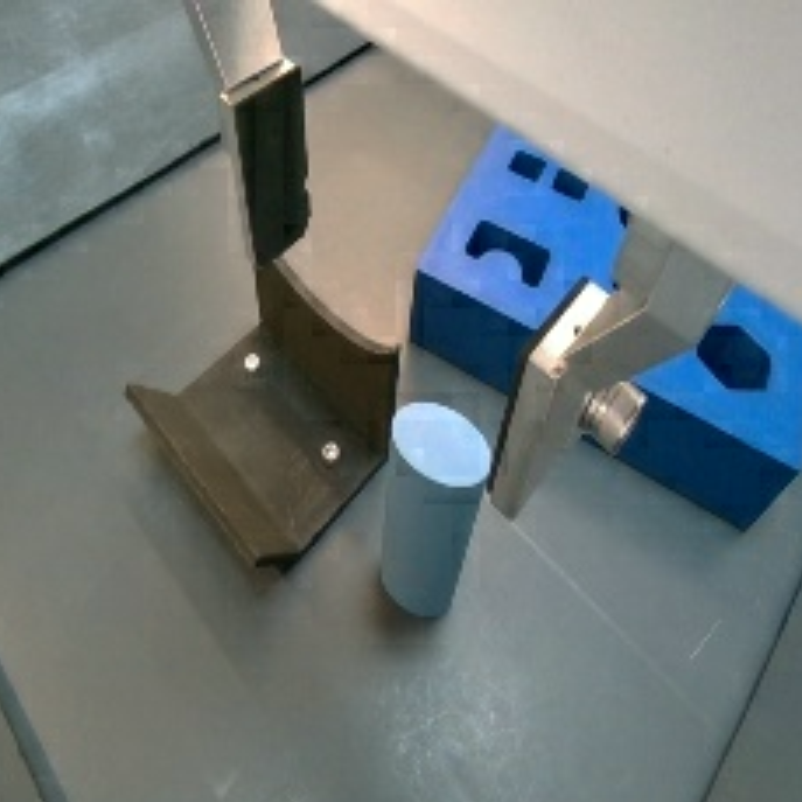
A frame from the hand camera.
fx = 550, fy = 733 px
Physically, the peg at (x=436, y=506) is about 3.9 in in length.
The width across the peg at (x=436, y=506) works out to 1.6 in.
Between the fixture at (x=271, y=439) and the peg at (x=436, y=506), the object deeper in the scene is the fixture.
